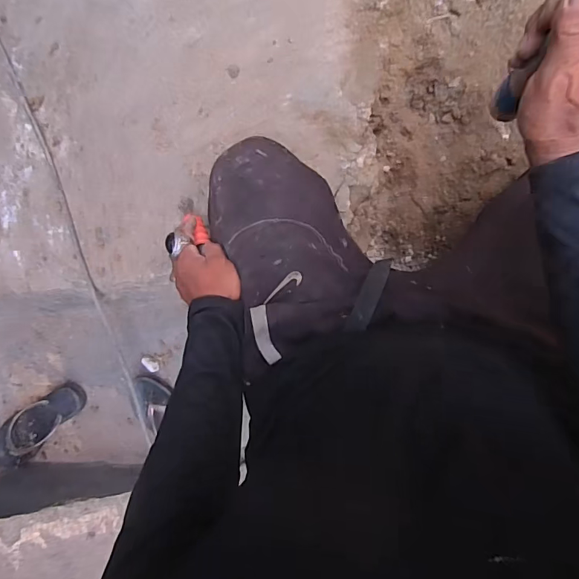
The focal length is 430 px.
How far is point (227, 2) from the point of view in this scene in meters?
0.673

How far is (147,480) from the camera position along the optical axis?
439 millimetres

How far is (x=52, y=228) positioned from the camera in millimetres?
712

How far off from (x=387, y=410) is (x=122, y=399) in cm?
65.3

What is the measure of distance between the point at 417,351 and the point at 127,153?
0.564 metres

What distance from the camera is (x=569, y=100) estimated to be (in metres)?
0.300

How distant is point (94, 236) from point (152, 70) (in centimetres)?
28.6

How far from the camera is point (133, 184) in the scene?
0.715 metres

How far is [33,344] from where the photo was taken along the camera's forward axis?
860mm

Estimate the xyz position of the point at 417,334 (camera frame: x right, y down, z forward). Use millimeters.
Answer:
(134, 48, 473)

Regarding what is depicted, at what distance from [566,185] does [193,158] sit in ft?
1.763

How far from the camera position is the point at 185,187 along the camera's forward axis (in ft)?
2.330

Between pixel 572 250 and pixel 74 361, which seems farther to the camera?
pixel 74 361

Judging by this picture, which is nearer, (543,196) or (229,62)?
(543,196)

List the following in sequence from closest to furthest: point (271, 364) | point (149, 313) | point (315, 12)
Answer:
point (271, 364)
point (315, 12)
point (149, 313)

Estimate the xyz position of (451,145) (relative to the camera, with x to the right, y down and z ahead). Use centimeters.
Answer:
(26.8, -24.0, 74.9)

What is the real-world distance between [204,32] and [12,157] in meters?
0.381

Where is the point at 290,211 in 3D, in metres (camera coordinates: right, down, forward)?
(0.000, -0.100, 0.564)

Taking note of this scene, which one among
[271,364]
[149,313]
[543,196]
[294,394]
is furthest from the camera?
[149,313]

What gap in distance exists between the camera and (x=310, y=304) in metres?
0.496

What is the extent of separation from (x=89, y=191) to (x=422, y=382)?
2.008 ft

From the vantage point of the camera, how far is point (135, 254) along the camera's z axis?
726 mm
